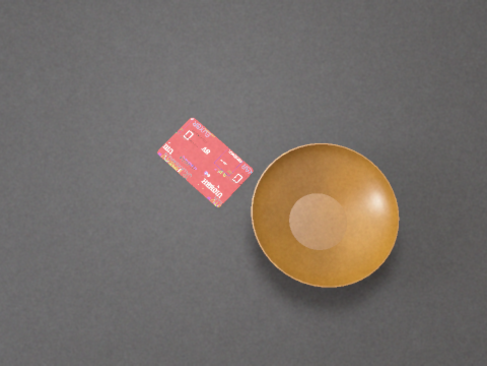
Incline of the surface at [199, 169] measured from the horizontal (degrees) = 0
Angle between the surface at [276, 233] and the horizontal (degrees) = 34
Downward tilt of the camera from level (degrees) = 74
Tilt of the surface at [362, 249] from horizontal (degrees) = 37
